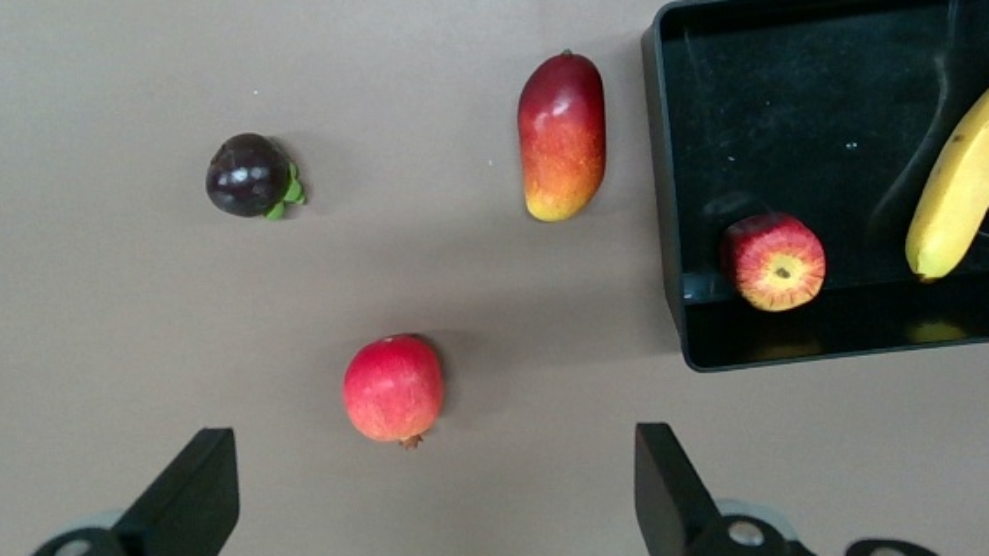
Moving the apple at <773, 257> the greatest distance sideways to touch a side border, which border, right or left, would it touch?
Left.
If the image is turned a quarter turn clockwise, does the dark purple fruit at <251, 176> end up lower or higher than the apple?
Higher.
